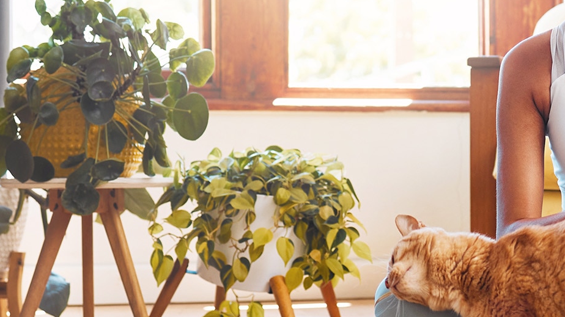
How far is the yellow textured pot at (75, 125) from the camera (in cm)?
232.2
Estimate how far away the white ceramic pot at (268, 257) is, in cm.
239.5
